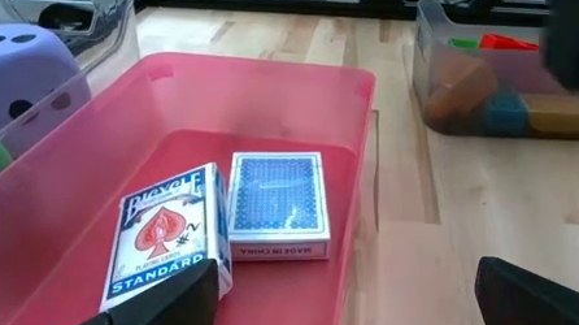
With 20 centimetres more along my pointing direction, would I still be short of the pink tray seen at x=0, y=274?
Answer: no
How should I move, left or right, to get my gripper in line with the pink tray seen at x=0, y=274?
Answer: My answer: left.
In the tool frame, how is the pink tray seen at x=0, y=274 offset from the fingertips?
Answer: Shift 17.4 centimetres left, 5.5 centimetres down and 9.4 centimetres forward.
